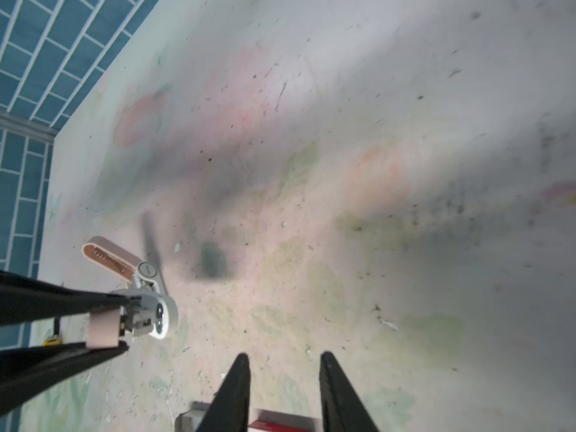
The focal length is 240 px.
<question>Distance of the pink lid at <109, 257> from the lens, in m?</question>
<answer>0.273 metres.</answer>
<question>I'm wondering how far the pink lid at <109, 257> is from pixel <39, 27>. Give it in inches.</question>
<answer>19.6 inches.</answer>
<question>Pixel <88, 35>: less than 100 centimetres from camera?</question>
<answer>Yes.</answer>
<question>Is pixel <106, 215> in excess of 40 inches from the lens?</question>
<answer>No.</answer>
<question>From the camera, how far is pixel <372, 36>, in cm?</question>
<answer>18.6 centimetres.</answer>
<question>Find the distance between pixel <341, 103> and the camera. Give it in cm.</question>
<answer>19.1 centimetres.</answer>
